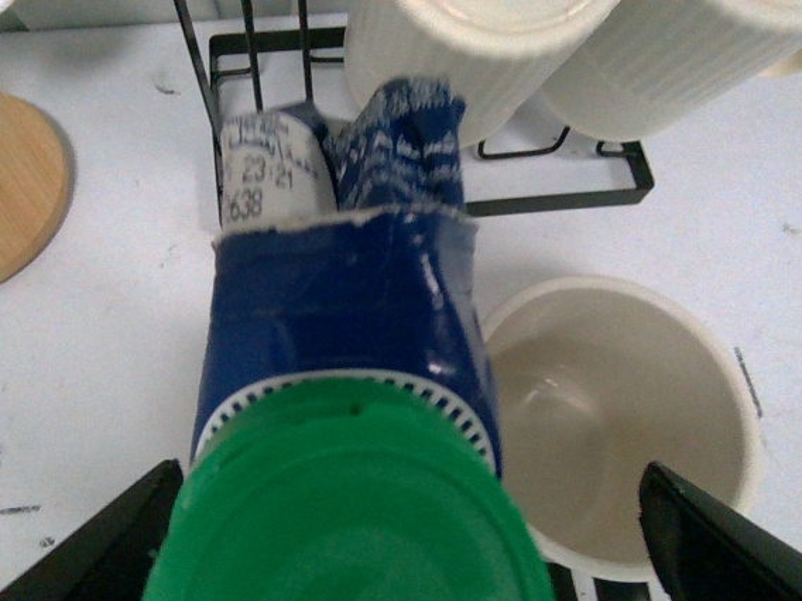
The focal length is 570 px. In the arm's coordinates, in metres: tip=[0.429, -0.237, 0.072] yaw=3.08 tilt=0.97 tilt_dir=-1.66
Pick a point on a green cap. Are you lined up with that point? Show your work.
Green cap: at (348, 543)
Where the gripper would land if lowered straight down: (399, 466)
Gap right in the image ≈ -0.012 m
Gap up in the image ≈ -0.018 m
Image right, in the arm's axes = (cos(yaw), sin(yaw)) = (cos(3.08), sin(3.08)) = (-0.998, 0.062)
Image up, in the arm's axes = (-sin(yaw), cos(yaw)) = (-0.062, -0.998)
Move = gap right · image right + gap up · image up = -0.012 · (-0.998, 0.062) + (-0.018) · (-0.062, -0.998) = (0.013, 0.017) m
Target = tip + move = (0.429, -0.237) + (0.013, 0.017) = (0.442, -0.220) m
Distance to move = √(0.013² + 0.017²) = 0.021 m
Lined up (within 0.02 m)? 0.021 ≥ 0.02, so no
